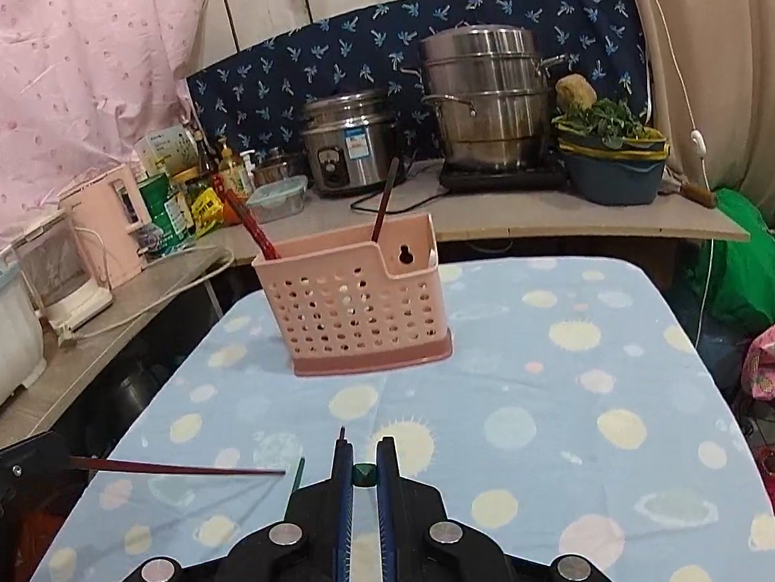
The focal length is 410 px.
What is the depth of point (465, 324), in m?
0.49
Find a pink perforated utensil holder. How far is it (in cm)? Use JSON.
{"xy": [354, 305], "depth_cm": 41.7}
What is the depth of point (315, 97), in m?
1.10
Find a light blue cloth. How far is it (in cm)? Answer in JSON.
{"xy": [575, 422], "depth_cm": 32.6}
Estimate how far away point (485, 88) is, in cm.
67.7
